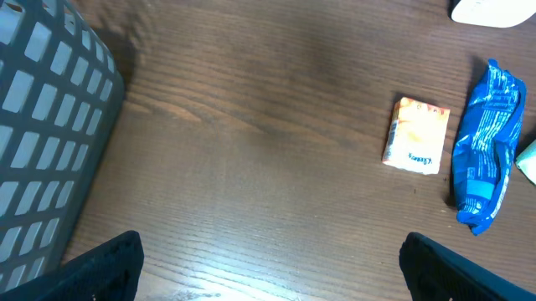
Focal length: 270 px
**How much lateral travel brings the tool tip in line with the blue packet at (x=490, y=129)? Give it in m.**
Right 0.245 m.

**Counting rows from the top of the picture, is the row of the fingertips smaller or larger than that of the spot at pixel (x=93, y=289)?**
Smaller.

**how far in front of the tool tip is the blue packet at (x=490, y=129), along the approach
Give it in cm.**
21.0 cm.

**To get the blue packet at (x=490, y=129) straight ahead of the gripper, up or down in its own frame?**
Down.

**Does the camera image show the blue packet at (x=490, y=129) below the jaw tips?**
No.

